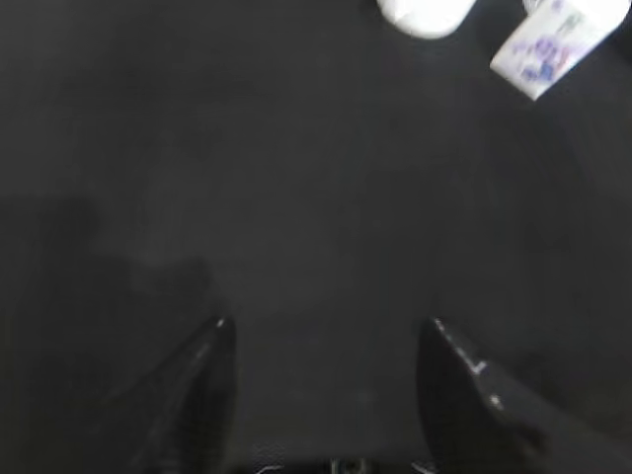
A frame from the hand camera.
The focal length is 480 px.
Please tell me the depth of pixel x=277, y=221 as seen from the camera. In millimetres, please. Pixel x=277, y=221 sits about 298 mm away.
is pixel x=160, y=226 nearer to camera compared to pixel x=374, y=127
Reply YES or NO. YES.
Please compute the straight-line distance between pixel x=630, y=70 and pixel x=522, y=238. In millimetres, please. 203 mm
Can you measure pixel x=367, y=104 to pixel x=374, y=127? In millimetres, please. About 19 mm.
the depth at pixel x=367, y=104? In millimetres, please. Maybe 343 mm.
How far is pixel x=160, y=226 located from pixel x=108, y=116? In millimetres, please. That's roughly 81 mm.
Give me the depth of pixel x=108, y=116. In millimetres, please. It's roughly 303 mm from the lens.
